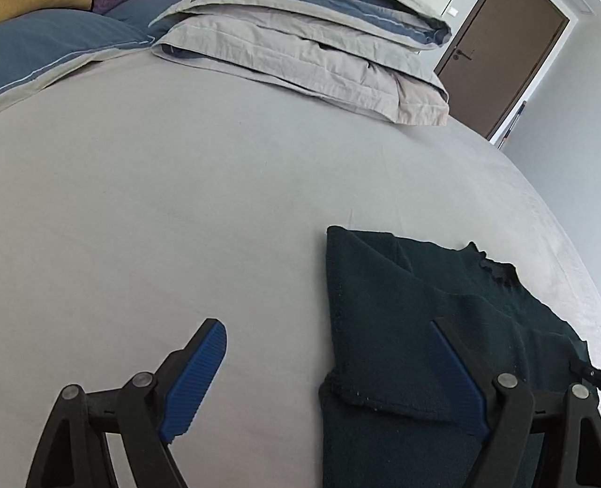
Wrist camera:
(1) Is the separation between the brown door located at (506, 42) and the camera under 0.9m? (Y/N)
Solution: N.
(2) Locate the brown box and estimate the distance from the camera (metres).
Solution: Not visible.
